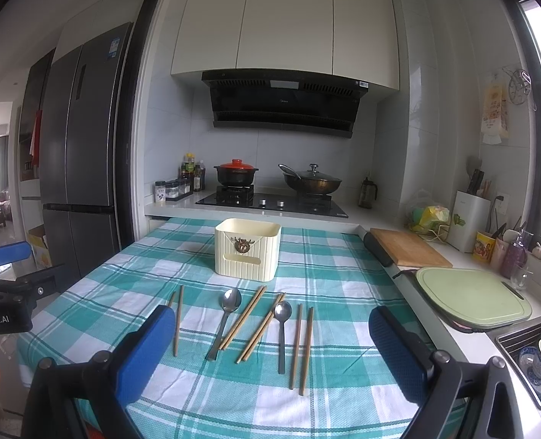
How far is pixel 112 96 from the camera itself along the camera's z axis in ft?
2.822

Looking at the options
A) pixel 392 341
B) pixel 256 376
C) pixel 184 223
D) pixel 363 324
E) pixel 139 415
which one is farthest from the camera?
pixel 184 223

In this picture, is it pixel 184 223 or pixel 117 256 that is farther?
pixel 184 223

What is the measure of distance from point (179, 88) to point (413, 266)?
149.3 cm

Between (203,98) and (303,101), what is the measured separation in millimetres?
708

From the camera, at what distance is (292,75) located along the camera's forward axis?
1.049 metres

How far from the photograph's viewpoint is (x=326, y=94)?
120.5cm

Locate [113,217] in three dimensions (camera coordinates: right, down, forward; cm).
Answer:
(-81.6, -2.8, 102.1)

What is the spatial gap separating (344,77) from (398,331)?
4.183 ft

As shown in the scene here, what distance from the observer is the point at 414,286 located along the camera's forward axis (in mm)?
472

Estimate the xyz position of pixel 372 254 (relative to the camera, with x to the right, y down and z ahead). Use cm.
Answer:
(37.9, 12.7, 81.0)

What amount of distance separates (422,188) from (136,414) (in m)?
1.322

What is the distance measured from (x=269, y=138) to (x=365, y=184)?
0.690 metres

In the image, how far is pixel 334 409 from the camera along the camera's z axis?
0.785ft

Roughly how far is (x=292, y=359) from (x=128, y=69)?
1.307 metres

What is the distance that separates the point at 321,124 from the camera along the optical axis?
4.463ft

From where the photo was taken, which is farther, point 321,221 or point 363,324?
point 321,221

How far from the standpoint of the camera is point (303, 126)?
1.376 m

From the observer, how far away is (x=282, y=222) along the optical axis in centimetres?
102.1

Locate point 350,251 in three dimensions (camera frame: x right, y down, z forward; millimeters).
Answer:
(295, 117, 830)

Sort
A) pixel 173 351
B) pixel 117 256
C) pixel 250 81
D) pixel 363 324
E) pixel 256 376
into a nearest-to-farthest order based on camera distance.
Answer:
pixel 256 376, pixel 173 351, pixel 363 324, pixel 117 256, pixel 250 81

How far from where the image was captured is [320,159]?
1504 mm
